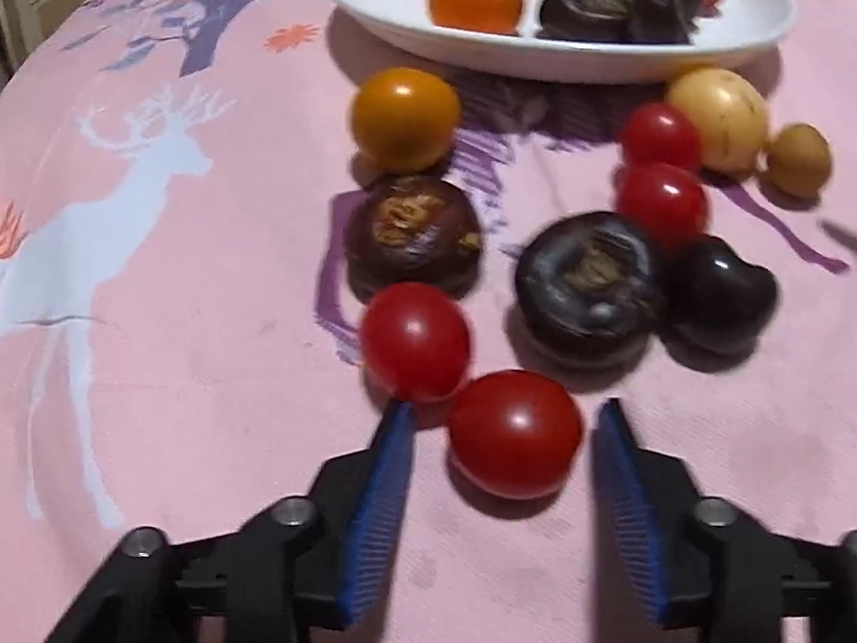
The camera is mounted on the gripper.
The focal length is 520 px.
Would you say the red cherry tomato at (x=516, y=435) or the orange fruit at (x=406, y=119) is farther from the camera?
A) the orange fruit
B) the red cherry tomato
A
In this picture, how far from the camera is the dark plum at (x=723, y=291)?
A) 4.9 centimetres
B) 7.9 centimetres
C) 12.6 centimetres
C
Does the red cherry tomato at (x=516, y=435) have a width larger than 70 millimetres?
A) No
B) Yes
A
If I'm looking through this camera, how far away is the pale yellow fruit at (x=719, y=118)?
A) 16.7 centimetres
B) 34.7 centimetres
A
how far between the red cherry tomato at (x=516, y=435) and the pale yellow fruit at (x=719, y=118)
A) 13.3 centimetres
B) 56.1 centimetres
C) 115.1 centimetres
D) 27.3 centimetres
A
